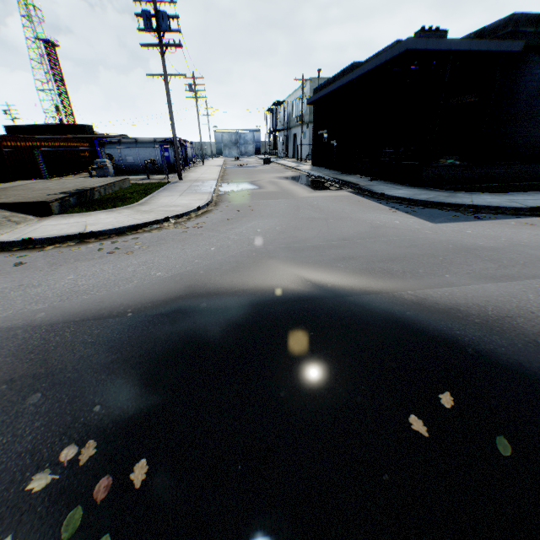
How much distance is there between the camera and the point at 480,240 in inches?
262

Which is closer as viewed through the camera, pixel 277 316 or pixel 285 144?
pixel 277 316

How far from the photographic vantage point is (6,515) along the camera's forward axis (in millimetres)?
1809

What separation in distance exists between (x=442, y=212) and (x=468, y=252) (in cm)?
420

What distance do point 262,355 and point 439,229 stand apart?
269 inches

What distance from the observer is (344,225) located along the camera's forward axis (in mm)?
8109

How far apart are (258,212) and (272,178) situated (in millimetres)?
11624

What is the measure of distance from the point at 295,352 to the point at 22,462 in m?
2.54

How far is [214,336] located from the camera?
3480mm

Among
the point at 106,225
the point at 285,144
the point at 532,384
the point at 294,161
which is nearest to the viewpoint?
the point at 532,384

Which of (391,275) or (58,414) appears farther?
(391,275)

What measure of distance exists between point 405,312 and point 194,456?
3.20 metres

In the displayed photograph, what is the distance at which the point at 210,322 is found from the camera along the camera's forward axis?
3752mm

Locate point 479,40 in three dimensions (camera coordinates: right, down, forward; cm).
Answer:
(890, -972, 1146)

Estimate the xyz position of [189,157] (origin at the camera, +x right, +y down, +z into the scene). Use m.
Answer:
(-10.43, -14.58, 34.94)

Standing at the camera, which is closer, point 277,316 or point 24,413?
point 24,413

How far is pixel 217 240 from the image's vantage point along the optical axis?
7113 mm

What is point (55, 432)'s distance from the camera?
2334 millimetres

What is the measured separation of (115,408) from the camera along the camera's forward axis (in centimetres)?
254

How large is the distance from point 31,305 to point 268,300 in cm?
375

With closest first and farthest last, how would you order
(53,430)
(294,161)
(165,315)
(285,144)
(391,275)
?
(53,430), (165,315), (391,275), (294,161), (285,144)

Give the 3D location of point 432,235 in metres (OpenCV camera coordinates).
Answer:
(4.24, -0.89, 7.05)

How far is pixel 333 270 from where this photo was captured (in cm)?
523
